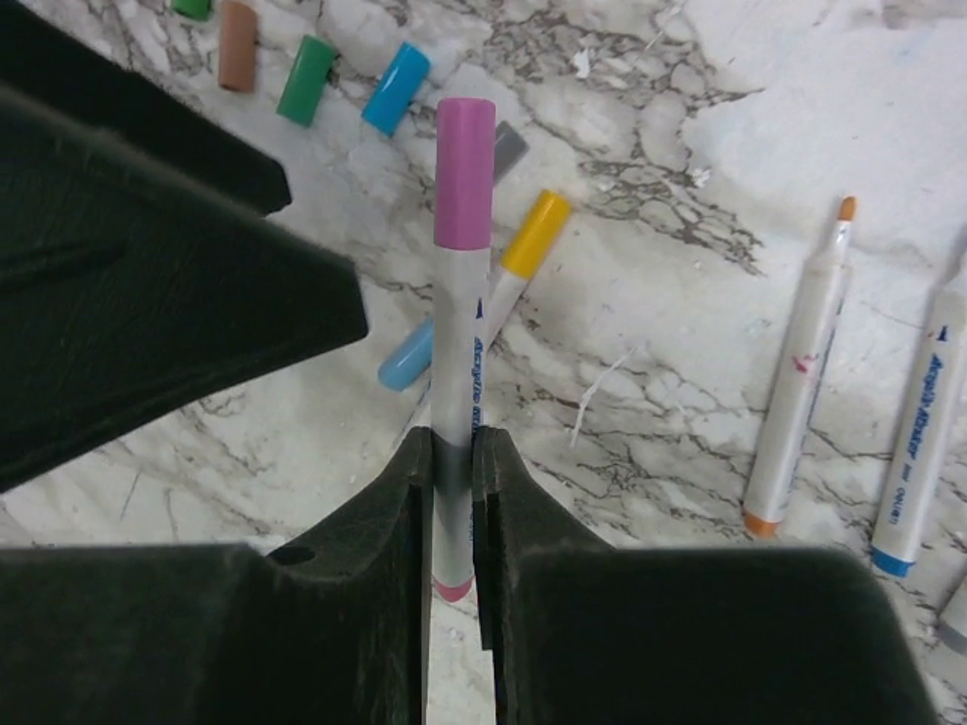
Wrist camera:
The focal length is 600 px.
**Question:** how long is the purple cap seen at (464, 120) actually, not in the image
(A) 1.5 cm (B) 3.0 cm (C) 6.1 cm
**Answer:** B

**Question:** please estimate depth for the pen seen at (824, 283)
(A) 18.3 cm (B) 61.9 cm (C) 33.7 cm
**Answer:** A

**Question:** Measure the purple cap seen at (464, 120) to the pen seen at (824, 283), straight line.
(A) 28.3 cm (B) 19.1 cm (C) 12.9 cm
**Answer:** C

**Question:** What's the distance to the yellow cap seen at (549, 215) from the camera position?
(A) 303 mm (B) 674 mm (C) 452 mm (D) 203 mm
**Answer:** D

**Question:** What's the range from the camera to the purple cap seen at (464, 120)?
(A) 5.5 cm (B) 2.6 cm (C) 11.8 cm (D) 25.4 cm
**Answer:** C

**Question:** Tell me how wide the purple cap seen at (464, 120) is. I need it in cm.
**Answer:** 1.2 cm

